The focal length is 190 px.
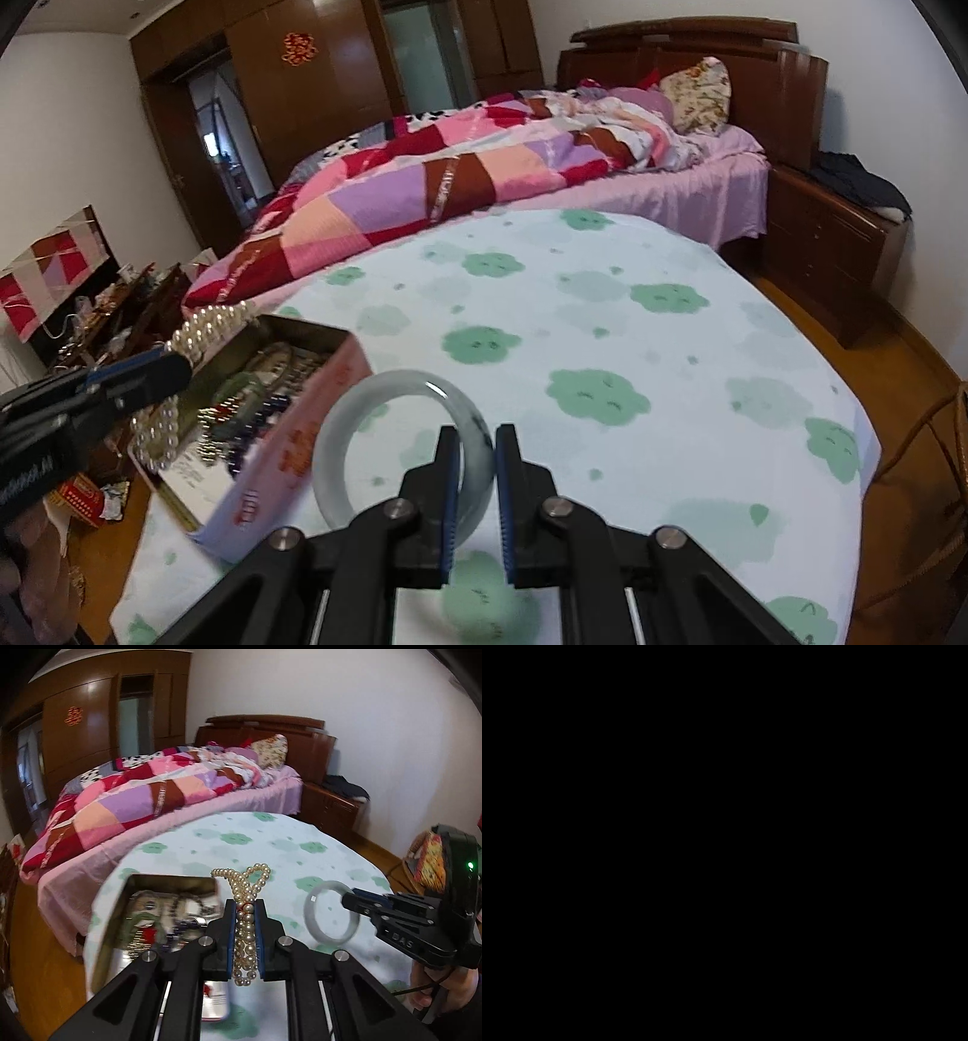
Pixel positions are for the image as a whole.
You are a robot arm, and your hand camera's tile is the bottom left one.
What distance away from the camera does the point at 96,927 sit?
8.21 inches

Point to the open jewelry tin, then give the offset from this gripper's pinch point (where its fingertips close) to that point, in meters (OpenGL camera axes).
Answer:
(168, 914), offset (-0.111, -0.053, -0.125)

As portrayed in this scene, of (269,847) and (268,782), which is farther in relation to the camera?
(268,782)

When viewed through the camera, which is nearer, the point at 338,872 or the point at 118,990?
the point at 118,990

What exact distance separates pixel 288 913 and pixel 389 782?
5.482 feet

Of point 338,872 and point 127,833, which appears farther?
point 127,833

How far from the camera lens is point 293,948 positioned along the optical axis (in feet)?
0.24

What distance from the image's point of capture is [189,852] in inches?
14.98

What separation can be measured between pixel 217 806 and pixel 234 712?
192.5 centimetres

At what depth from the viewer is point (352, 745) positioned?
1238 mm

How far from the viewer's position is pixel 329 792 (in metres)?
1.33

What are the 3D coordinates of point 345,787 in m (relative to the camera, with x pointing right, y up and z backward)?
(0.874, 0.587, -1.325)

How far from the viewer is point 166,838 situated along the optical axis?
0.41 meters

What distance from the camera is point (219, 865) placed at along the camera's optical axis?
0.36m

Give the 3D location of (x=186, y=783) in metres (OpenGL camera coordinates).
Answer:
(-0.310, 0.405, -0.933)

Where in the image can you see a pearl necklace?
(245,926)

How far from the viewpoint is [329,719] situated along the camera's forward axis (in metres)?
1.25

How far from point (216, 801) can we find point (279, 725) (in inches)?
50.28

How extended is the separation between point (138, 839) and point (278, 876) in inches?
25.15

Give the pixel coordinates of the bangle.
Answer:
(329, 913)
